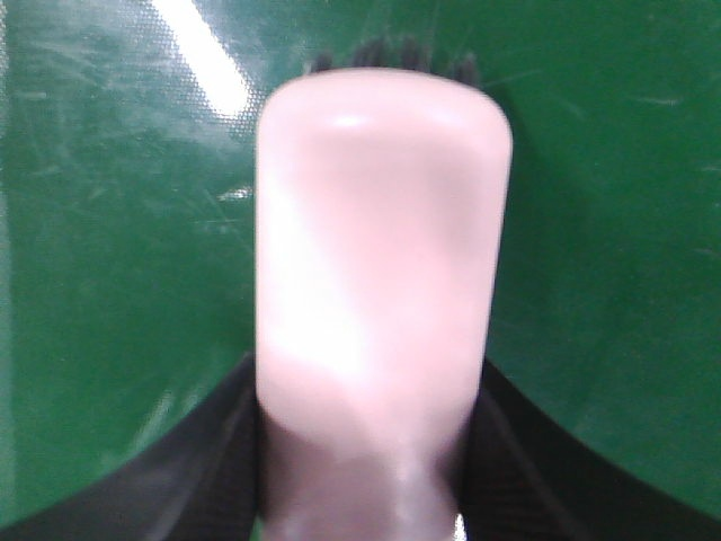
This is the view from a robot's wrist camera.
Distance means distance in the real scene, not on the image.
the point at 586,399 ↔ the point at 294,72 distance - 12.8 cm
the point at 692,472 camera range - 17.8 cm
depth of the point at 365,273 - 9.5 cm
